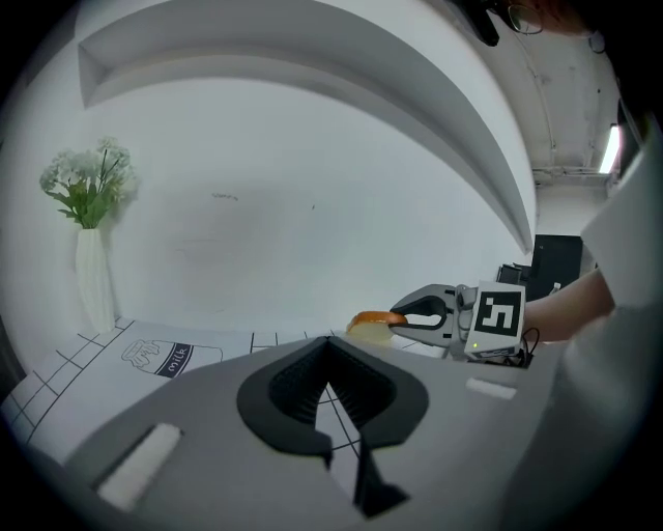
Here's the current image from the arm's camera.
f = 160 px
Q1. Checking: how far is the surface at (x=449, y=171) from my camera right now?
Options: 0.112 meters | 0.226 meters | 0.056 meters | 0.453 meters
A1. 0.453 meters

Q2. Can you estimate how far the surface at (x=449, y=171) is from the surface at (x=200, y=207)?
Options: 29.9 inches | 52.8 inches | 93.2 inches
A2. 29.9 inches

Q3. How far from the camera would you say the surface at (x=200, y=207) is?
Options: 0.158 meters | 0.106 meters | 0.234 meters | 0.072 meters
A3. 0.234 meters

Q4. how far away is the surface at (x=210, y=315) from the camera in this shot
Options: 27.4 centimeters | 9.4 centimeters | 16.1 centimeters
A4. 27.4 centimeters

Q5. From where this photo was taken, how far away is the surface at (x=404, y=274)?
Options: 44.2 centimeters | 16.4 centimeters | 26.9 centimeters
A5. 44.2 centimeters

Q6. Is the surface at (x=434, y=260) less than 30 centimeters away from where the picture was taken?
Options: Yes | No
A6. No

